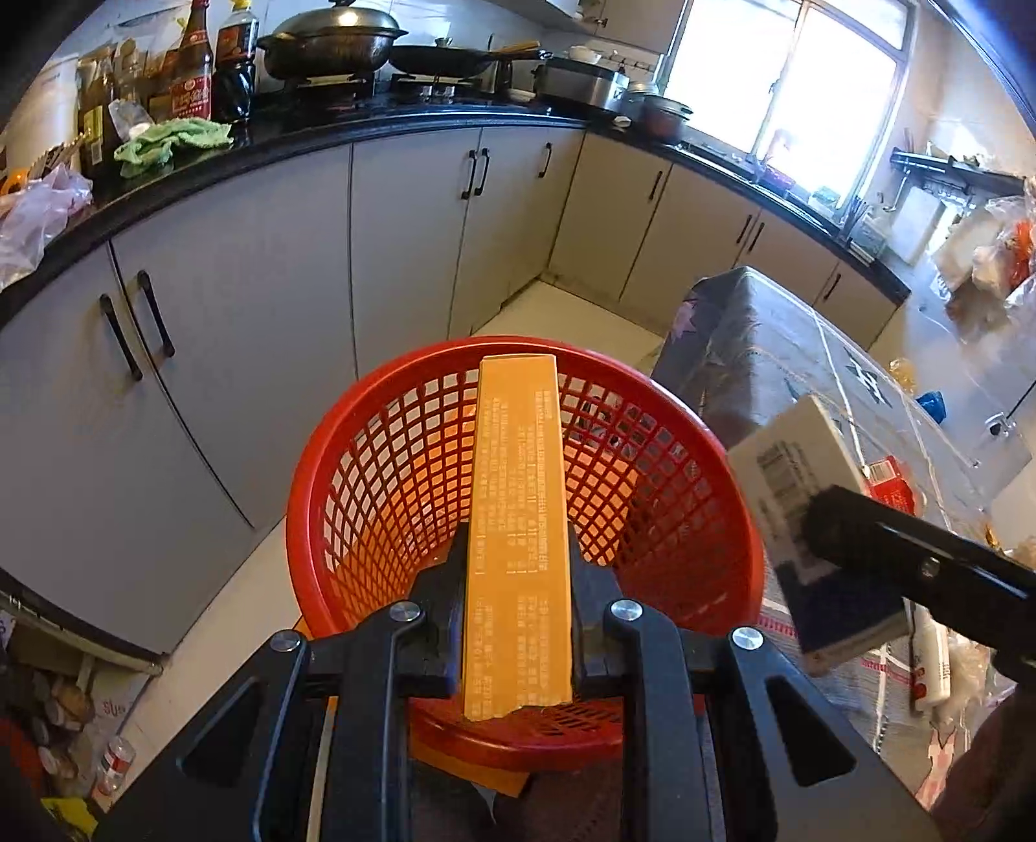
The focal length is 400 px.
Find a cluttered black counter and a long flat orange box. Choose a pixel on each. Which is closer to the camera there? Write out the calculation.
Cluttered black counter: at (362, 124), depth ≈ 44.5 cm
Long flat orange box: at (519, 519), depth ≈ 9.4 cm
Comparison: 9.4 < 44.5
Answer: long flat orange box
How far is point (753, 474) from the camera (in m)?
0.094
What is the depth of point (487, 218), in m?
0.990
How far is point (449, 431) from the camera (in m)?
0.242
